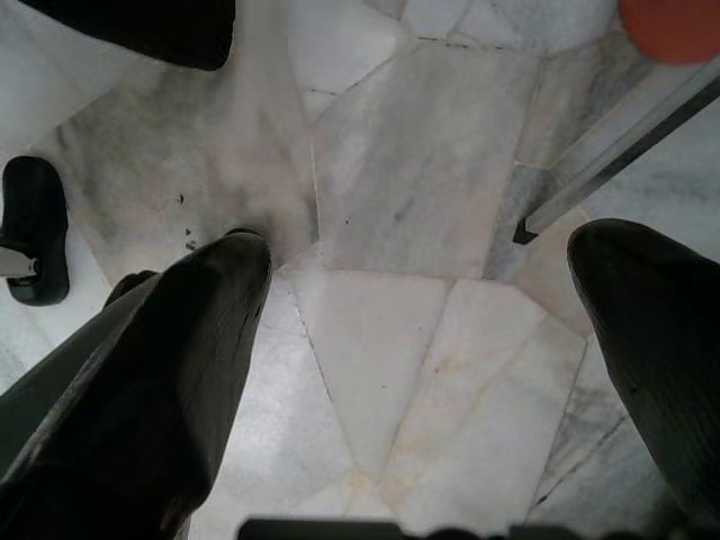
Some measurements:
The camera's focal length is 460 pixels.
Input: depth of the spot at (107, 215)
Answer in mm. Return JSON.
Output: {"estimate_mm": 601}
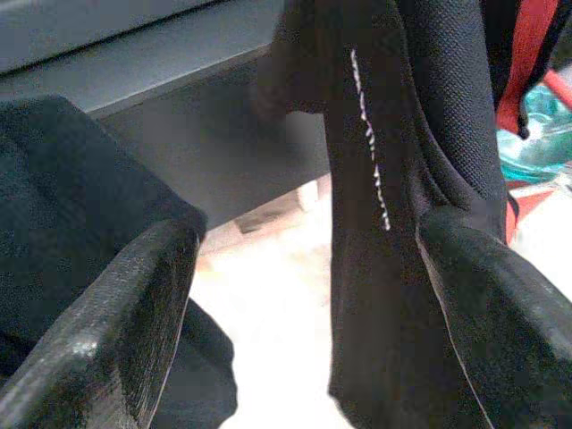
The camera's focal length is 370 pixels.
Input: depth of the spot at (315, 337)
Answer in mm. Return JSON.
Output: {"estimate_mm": 818}
